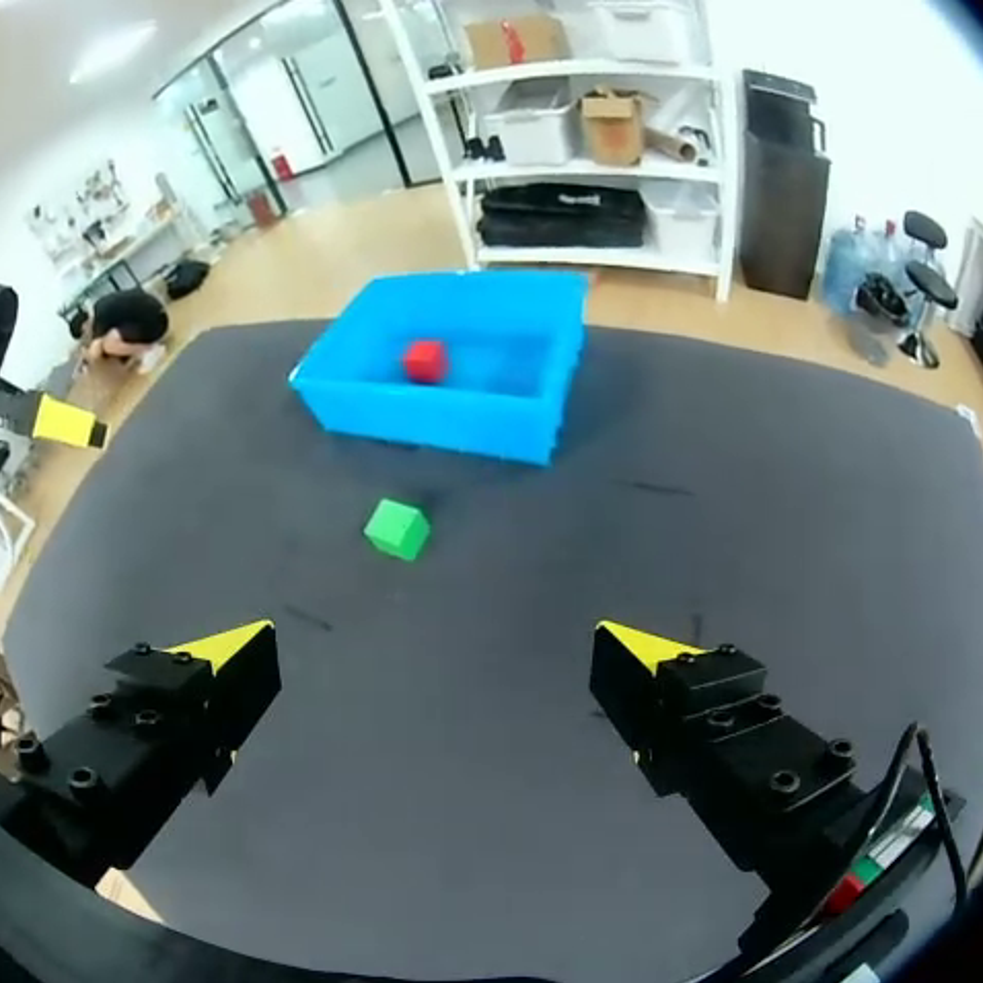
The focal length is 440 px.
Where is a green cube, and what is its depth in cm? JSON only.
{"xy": [397, 529], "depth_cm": 29.5}
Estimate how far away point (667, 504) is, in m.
0.282
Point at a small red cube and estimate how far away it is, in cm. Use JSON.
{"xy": [424, 358], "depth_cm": 38.7}
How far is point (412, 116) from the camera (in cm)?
265.9
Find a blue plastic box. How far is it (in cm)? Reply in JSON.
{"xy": [506, 328], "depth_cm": 41.3}
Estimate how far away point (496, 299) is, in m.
0.391
